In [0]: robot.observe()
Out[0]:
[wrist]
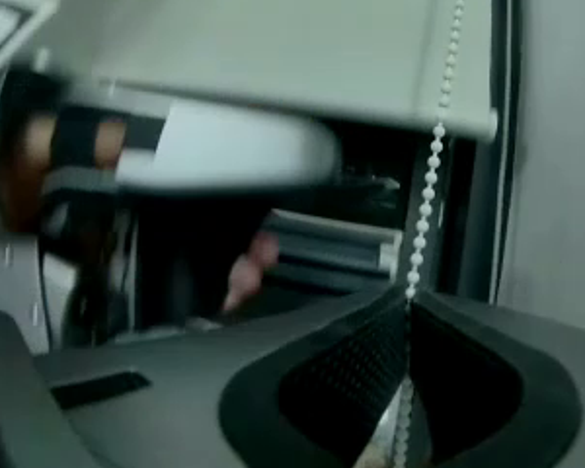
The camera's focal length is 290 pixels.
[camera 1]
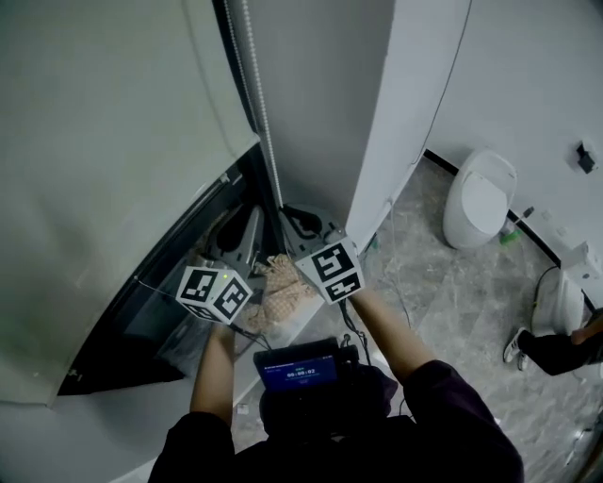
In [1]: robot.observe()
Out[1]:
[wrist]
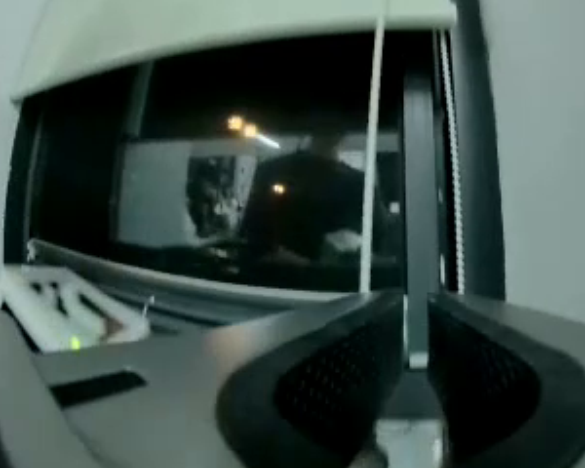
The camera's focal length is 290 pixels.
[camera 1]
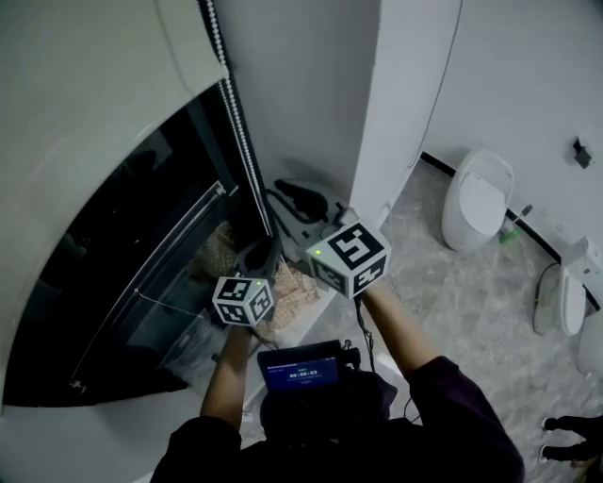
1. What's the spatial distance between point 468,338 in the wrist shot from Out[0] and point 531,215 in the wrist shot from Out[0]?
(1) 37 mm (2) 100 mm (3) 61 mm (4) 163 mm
(4)
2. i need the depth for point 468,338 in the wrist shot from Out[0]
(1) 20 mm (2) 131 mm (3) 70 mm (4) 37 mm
(3)
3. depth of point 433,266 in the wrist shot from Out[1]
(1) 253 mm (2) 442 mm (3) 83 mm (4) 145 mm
(1)
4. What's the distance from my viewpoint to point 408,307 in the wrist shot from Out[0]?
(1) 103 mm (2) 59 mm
(1)
